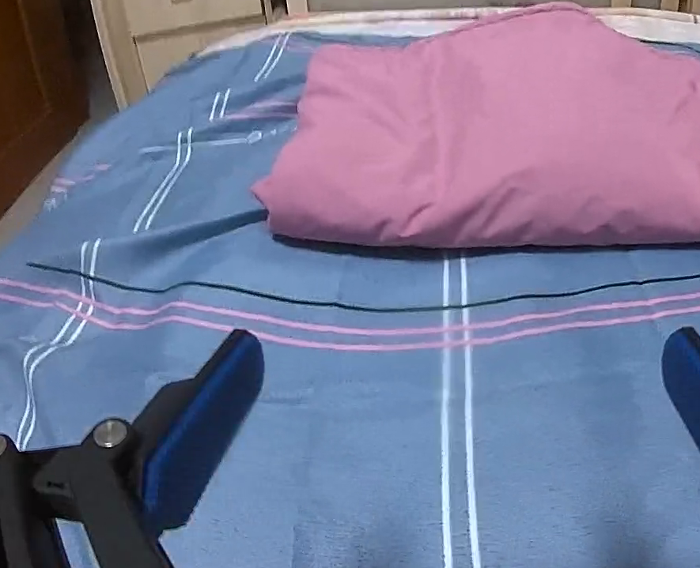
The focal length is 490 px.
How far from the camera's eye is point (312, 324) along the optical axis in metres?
0.36

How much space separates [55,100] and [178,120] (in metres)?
1.80

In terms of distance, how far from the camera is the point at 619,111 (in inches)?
15.10

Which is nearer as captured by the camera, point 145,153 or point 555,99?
point 555,99

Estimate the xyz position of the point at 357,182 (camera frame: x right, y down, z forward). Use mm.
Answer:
(6, -79, 375)

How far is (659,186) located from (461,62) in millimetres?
256

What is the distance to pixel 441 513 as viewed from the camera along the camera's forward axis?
0.25m

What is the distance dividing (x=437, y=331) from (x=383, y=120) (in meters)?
0.22

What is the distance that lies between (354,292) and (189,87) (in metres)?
0.53

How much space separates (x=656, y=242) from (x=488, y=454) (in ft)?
0.80

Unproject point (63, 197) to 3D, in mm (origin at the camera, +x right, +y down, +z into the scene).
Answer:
(-395, -92, 570)

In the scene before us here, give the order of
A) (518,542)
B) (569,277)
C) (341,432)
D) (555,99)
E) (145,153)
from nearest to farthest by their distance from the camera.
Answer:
(518,542)
(341,432)
(569,277)
(555,99)
(145,153)

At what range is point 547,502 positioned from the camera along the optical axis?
0.24 meters

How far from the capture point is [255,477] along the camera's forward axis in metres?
0.28

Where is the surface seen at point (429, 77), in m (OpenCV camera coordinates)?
(0.082, -0.224, 0.487)

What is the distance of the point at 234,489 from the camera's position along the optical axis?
27.7 centimetres

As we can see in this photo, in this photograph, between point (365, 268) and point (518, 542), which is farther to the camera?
point (365, 268)

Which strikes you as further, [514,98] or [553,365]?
[514,98]

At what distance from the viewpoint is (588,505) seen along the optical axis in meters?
0.23

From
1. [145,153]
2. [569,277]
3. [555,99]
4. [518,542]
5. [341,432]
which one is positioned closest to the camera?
[518,542]

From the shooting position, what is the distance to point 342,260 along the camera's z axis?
40.0 cm

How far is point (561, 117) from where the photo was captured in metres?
0.39

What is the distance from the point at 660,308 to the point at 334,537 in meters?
0.28
